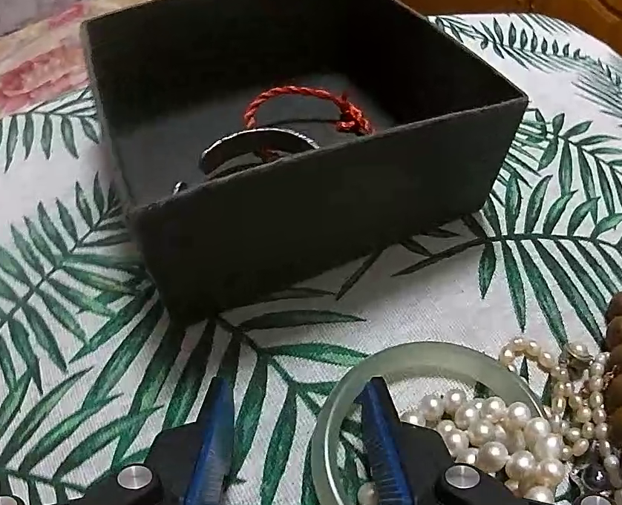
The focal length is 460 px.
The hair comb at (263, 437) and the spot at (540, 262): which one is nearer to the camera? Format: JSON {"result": null}
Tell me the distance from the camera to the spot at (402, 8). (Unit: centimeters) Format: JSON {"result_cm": 17.1}
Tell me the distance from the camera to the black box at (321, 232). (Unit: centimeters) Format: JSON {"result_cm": 13.5}
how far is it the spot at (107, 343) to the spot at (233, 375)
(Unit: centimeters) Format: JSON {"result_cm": 4.3}
